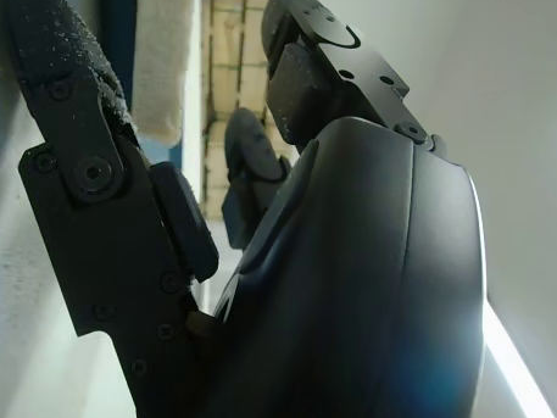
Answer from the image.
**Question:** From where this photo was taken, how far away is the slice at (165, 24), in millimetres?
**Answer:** around 105 mm

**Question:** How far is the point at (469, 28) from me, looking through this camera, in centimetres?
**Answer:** around 335.8 cm

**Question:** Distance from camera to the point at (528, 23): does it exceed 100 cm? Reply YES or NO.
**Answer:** YES

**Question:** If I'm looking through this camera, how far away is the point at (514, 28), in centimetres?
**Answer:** around 298.0 cm

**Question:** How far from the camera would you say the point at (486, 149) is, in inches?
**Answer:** around 126.4 in

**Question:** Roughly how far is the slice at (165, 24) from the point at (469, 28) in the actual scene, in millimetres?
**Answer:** around 3937 mm

